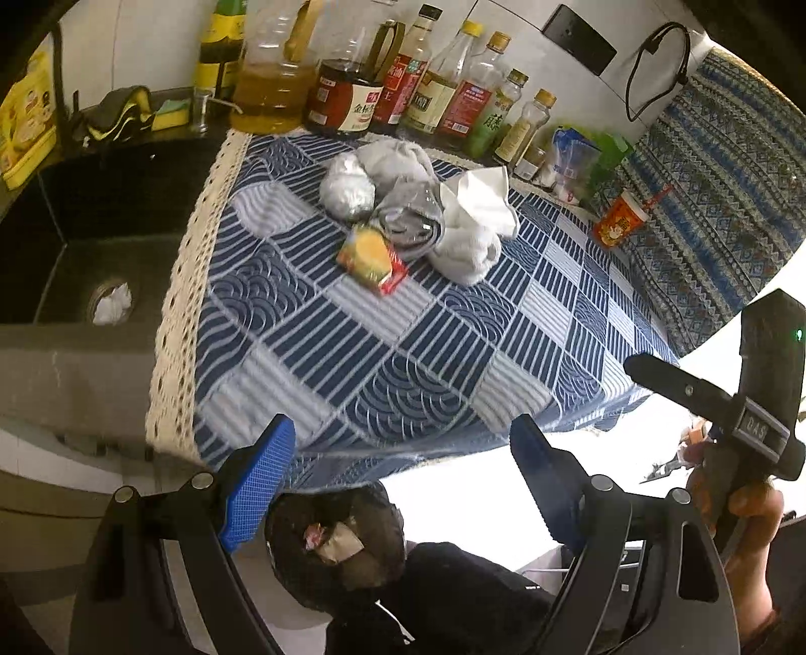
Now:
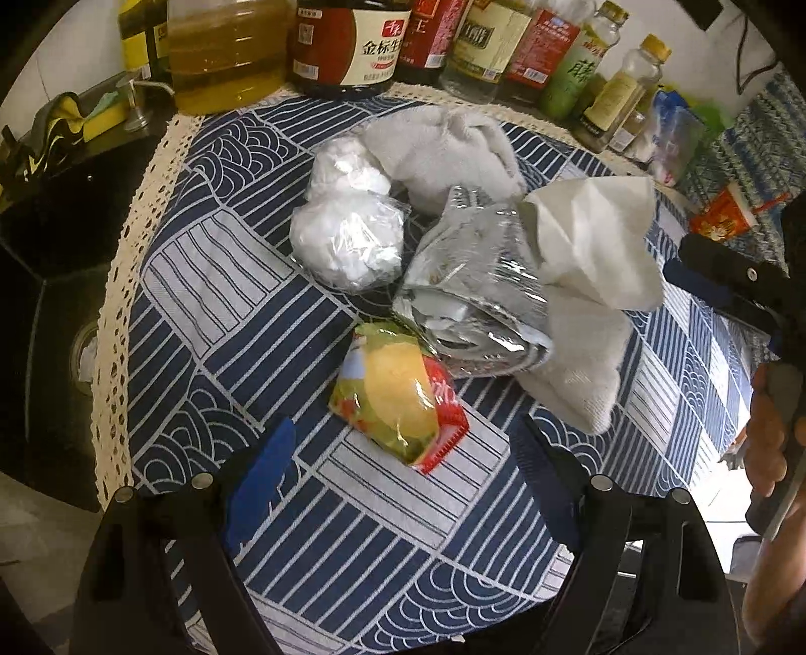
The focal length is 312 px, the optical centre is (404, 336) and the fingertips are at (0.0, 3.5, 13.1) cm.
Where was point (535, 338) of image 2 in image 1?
[433, 218]
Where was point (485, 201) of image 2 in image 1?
[414, 181]
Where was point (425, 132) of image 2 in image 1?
[386, 151]
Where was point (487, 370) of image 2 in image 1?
[415, 249]
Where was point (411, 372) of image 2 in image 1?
[378, 244]
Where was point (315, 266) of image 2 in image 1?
[331, 204]
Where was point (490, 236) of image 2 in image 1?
[415, 190]
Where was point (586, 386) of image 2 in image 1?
[466, 251]
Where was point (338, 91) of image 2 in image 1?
[335, 134]
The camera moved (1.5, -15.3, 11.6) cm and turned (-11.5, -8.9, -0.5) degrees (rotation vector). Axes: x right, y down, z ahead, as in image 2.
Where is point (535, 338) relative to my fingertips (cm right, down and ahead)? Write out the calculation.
In image 1: (433, 218)
Lens distortion: too large to triangulate
Depth ~ 11.1 cm
Right of the camera ~ 4.9 cm
Down from the camera ~ 0.1 cm
From the fingertips = (right, down, depth) - fingertips = (4.9, 0.1, 11.1) - (0.0, 3.5, 13.1) = (4.9, -3.4, -2.0) cm
Would closing now pinch that exact spot? no
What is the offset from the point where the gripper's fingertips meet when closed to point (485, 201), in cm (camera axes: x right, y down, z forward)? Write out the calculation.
In image 1: (414, 181)
Lens distortion: too large to triangulate
Depth ~ 14.3 cm
Right of the camera ~ 4.1 cm
Down from the camera ~ -6.8 cm
From the fingertips = (right, down, depth) - fingertips = (4.1, -6.8, 14.3) - (0.0, 3.5, 13.1) = (4.1, -10.3, 1.2) cm
Would closing now pinch that exact spot? no
